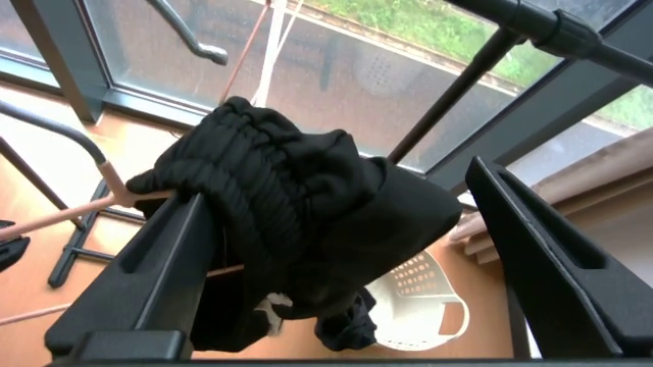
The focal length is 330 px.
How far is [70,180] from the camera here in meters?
1.203

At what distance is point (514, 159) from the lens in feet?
3.883

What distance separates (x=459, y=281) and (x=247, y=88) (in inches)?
49.34

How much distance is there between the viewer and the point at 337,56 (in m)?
1.181

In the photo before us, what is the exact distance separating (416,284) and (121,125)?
1.329 meters

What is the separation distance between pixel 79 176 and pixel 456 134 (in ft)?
4.991

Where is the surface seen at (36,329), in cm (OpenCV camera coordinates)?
(-86.4, 43.3, 97.8)

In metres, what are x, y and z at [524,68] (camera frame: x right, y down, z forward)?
(0.673, -0.392, 1.093)

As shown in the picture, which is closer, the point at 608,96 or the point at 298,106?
the point at 608,96

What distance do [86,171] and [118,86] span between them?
1.285 feet

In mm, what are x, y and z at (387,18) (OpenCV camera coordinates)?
(199, -525, 1030)

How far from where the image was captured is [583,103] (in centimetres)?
93.3

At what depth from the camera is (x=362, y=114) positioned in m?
1.462

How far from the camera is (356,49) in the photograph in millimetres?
1147

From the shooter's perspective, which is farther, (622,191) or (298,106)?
(298,106)

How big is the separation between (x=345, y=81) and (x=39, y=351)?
1.326 metres

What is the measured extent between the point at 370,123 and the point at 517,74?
1.990 feet

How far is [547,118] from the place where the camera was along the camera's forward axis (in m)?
1.036

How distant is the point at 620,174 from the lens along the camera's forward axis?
980mm

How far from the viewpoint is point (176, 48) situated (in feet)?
3.922
